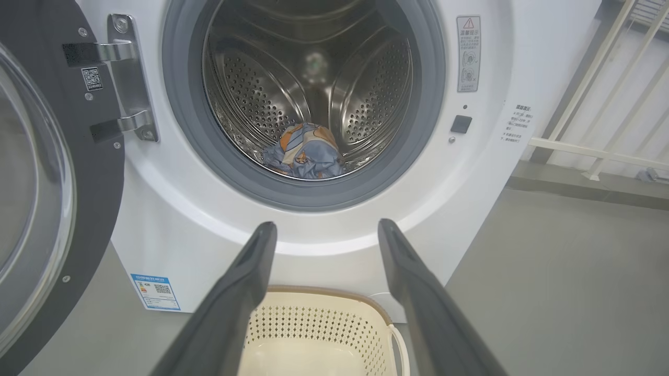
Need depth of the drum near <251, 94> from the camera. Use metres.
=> 0.611 m
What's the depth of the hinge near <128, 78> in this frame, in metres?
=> 0.263 m
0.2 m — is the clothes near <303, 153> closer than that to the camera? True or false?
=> false
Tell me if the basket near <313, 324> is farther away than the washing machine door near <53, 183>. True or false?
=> true
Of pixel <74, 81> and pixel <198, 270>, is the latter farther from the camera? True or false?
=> true
